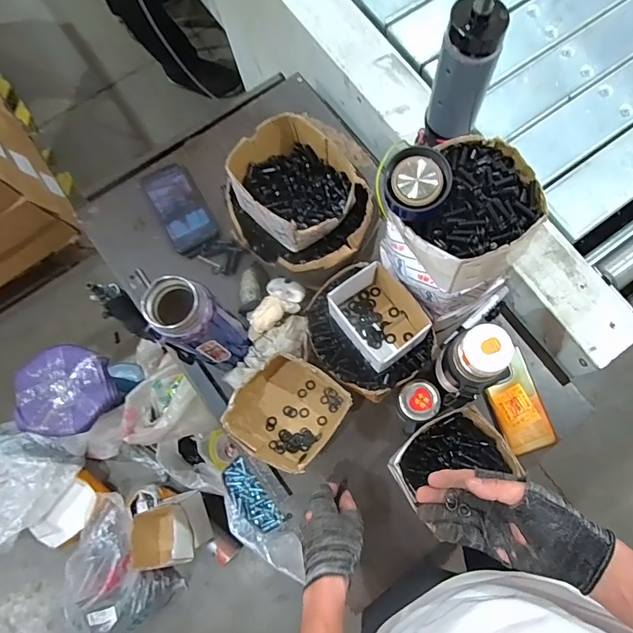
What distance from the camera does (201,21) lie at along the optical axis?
1.80 m

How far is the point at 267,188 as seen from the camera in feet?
2.23

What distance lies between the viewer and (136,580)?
1.09 m

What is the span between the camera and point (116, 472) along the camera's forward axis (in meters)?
1.29

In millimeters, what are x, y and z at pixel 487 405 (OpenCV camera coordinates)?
(273, 142, 623)

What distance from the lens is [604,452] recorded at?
1.15 m

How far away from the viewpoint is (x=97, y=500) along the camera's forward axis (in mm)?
1202

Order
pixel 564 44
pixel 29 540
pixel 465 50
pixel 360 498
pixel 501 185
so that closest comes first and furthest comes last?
1. pixel 501 185
2. pixel 465 50
3. pixel 360 498
4. pixel 564 44
5. pixel 29 540

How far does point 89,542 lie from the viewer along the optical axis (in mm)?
1071

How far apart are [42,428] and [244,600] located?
71.2 centimetres

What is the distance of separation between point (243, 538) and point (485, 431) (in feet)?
2.09

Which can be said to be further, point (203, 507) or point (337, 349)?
point (203, 507)

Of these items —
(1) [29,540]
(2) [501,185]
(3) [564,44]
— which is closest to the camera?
(2) [501,185]

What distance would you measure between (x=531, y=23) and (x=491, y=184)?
1.652 feet

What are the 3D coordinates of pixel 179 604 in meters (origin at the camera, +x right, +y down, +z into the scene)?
(-0.368, 0.802, 1.153)

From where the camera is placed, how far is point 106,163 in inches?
65.31

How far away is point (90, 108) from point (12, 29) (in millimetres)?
459

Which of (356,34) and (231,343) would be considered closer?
(231,343)

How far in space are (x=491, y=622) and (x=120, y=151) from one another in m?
1.77

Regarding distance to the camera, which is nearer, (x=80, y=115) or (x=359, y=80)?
(x=359, y=80)

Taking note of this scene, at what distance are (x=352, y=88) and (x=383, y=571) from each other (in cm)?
79.1

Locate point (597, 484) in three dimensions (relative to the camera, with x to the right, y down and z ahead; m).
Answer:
(0.883, 0.528, 1.168)

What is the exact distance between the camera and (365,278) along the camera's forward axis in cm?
56.4
